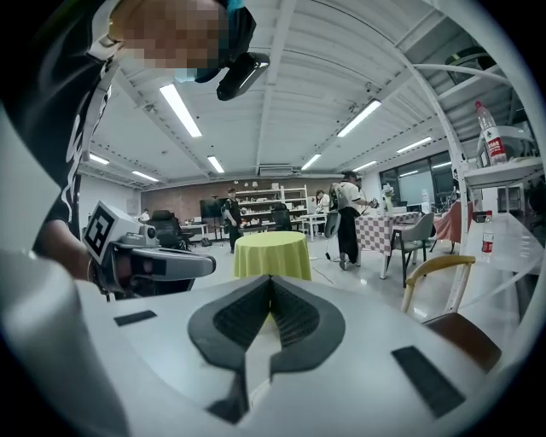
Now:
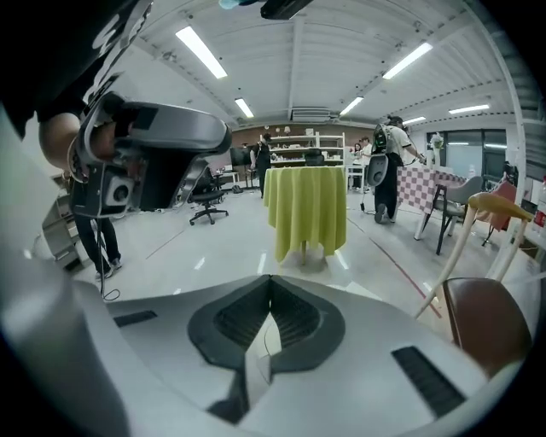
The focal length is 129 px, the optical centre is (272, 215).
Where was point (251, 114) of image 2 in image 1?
[221, 170]
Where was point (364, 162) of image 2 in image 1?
[326, 211]
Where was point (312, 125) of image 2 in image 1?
[277, 179]
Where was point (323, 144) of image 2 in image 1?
[288, 196]
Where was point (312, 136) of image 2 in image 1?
[278, 189]
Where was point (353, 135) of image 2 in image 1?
[314, 185]
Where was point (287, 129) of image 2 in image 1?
[254, 184]
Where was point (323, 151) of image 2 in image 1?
[288, 203]
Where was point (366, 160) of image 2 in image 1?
[327, 209]
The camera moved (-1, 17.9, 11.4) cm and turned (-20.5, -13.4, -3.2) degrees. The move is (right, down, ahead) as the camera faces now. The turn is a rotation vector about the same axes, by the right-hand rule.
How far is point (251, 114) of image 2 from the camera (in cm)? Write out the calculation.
In image 1: (221, 170)
Lens distortion: too large to triangulate
Depth by eye ≈ 344.7 cm
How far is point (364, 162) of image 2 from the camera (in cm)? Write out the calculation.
In image 1: (326, 211)
Lens distortion: too large to triangulate
Depth by eye ≈ 324.7 cm
